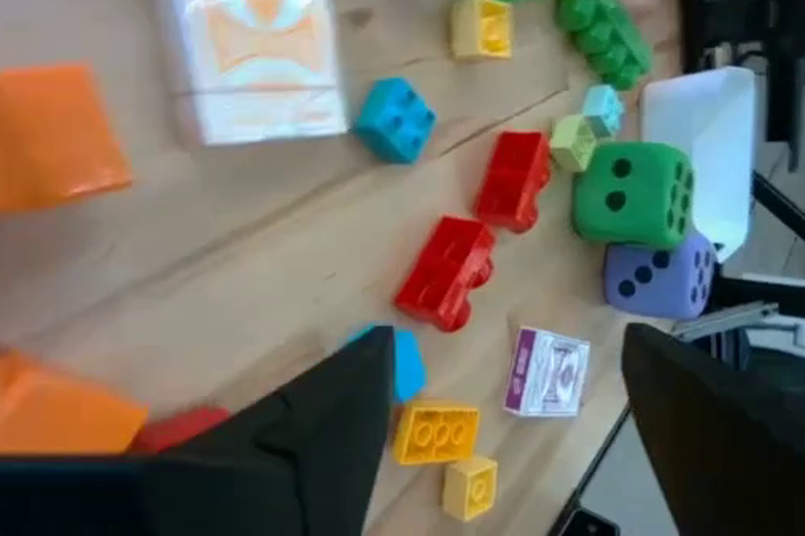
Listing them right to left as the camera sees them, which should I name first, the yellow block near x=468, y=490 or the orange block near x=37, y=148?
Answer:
The yellow block
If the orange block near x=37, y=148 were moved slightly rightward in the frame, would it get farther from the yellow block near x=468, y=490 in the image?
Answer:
No
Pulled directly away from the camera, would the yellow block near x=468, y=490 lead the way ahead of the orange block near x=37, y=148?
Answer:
Yes
